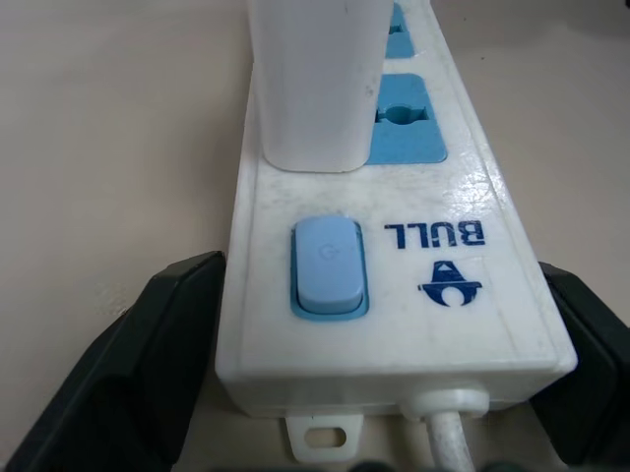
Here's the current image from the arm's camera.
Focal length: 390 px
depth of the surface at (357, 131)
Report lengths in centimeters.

8.0

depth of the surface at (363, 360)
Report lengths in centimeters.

6.1

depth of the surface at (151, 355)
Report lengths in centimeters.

6.5

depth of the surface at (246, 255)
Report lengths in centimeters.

7.5

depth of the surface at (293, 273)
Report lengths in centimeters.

7.2

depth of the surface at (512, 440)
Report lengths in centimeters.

8.3

